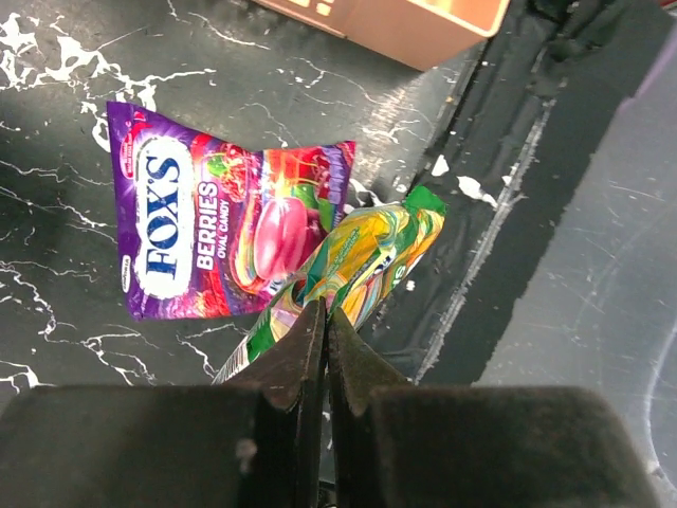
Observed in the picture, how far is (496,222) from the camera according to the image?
1.079 ft

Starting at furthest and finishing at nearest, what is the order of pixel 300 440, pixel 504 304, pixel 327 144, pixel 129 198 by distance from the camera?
pixel 504 304
pixel 327 144
pixel 129 198
pixel 300 440

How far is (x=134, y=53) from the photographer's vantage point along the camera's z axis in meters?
0.264

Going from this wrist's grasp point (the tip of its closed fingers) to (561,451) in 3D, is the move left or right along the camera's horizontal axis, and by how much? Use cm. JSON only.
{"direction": "right", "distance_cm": 1.9}

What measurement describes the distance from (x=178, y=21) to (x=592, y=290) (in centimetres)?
38.4

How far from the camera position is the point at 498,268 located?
338mm

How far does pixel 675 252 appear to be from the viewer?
362mm

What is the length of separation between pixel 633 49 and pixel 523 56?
91 millimetres

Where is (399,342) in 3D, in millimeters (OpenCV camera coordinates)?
(56, 70, 340)

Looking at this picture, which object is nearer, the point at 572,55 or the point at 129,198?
the point at 129,198

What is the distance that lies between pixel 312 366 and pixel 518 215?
292 millimetres

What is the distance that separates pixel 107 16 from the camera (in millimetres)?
258

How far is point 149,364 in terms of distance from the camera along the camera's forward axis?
31.1 centimetres

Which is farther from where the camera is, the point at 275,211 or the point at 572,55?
the point at 572,55

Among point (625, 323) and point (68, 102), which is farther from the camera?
point (625, 323)

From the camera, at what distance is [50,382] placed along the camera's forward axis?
303mm

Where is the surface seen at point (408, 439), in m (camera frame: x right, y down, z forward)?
(0.006, 0.014, 0.031)

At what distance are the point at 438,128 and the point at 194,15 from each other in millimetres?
183

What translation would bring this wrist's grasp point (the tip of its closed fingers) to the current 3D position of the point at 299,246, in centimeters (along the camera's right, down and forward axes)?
(-1.7, -2.6, 10.8)

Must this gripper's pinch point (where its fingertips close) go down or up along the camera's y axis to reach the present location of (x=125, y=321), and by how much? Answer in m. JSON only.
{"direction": "down", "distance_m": 0.028}

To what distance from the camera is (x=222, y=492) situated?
0.107ft

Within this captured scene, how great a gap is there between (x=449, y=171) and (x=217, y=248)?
18.1cm

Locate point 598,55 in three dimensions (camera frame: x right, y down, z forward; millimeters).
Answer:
(203, -153, 312)

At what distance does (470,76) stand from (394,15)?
10.4 cm

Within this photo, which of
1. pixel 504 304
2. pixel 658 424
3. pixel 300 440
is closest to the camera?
pixel 300 440

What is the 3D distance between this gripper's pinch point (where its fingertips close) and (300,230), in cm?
11.4

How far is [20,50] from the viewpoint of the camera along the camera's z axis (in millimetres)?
255
